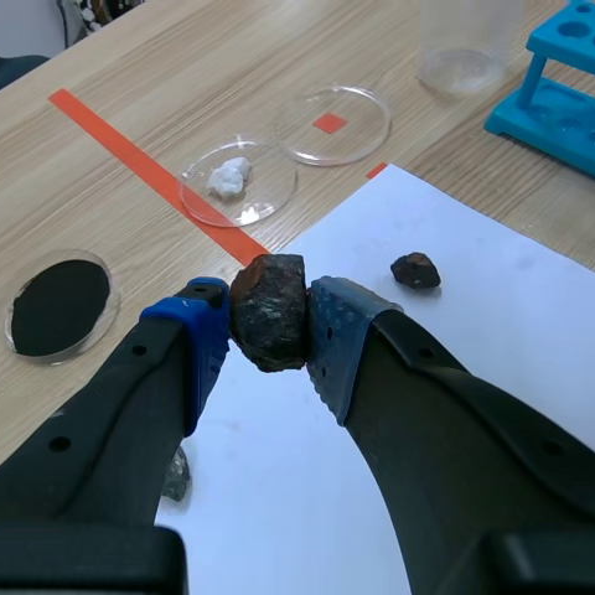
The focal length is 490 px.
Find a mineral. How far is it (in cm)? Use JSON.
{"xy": [270, 311], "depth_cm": 13.9}
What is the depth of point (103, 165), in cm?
41.7
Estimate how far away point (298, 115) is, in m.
0.404
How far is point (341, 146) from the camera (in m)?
0.375
